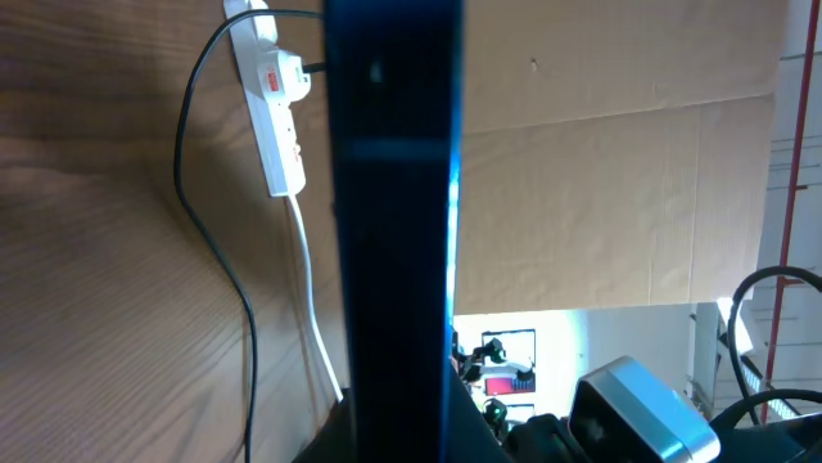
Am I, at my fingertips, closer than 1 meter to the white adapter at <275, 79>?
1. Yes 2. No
1
